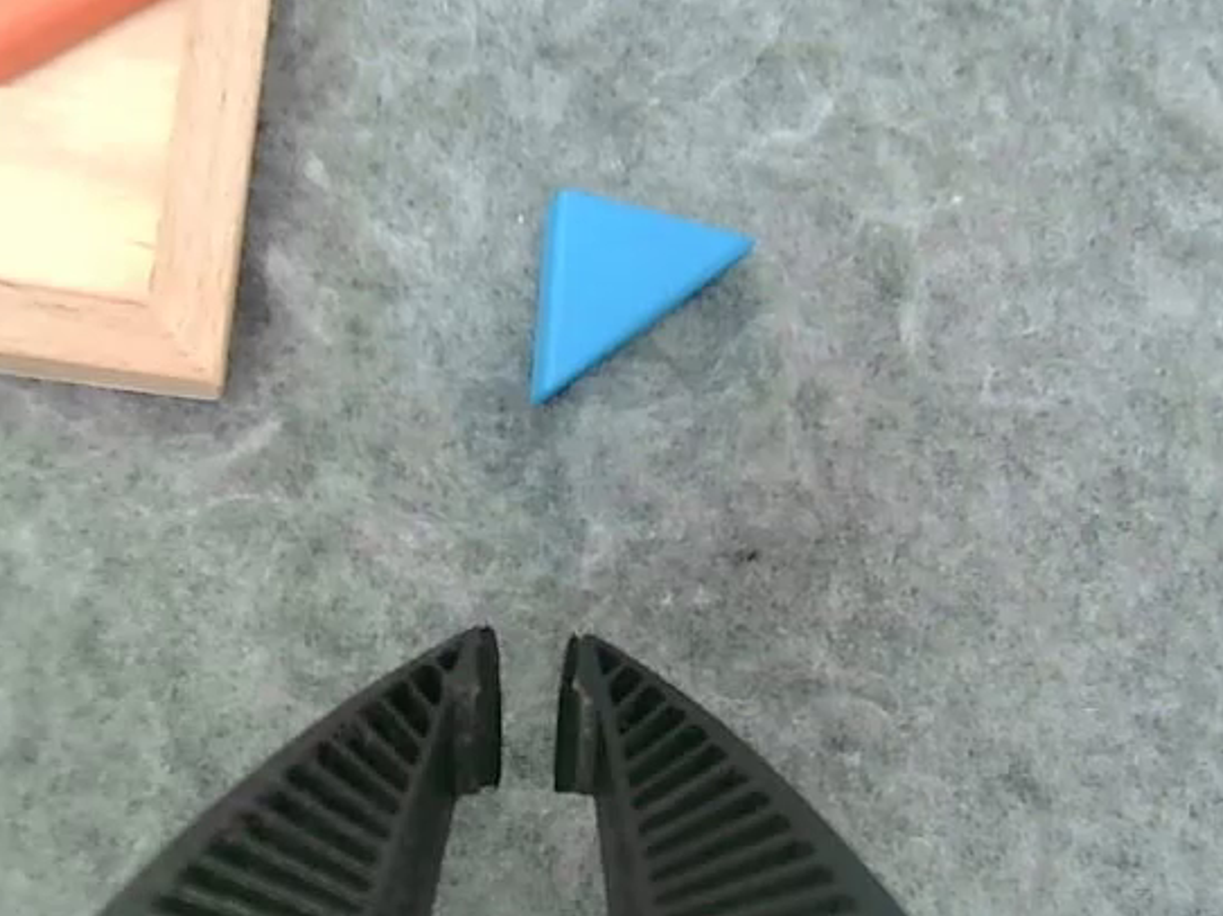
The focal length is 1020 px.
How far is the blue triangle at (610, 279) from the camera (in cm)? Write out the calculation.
Actual span ~ 2.5 cm
Opposite edges: (553, 204), (647, 328)
Apparent span = sqrt((647 - 553)**2 + (328 - 204)**2) = 156 px
Depth = focal length * actual span / apparent span = 1020 * 2.5 / 156 = 16.3 cm
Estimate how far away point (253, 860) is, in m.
0.094
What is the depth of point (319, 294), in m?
0.160
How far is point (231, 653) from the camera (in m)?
0.148
